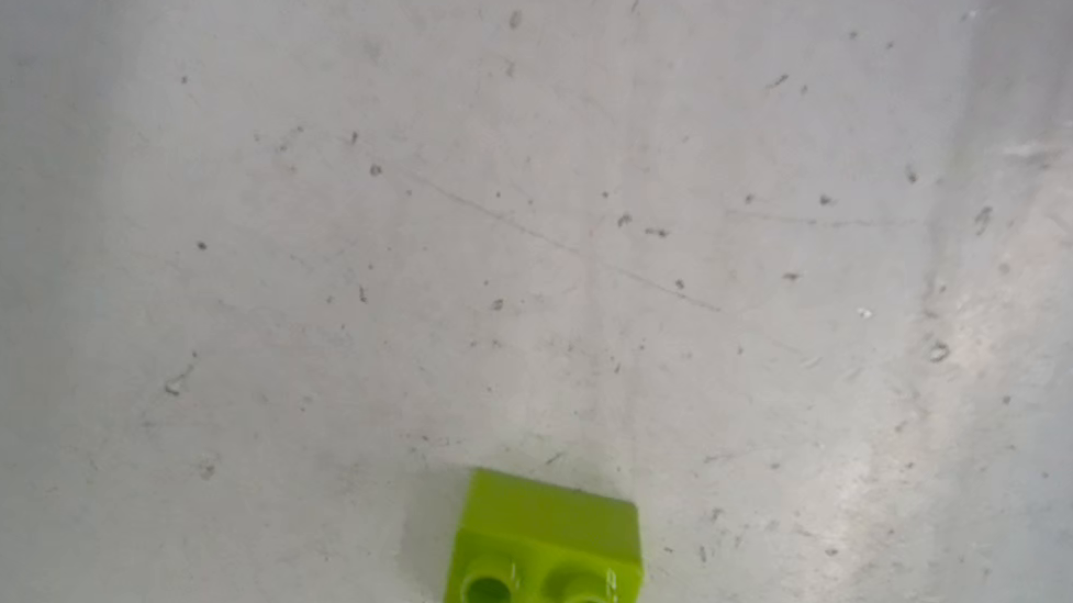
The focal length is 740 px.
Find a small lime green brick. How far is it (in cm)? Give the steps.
Pixel: (546, 574)
Opposite edges: (452, 560), (636, 596)
Apparent size = √((636 - 452)² + (596 - 560)²) = 187 px
Actual size ≈ 2.9 cm
Depth = focal length · actual size / apparent size = 740 · 2.9 / 187 = 11.5 cm
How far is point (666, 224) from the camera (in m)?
0.11
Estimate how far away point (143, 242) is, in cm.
12.1
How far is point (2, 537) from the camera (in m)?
0.14
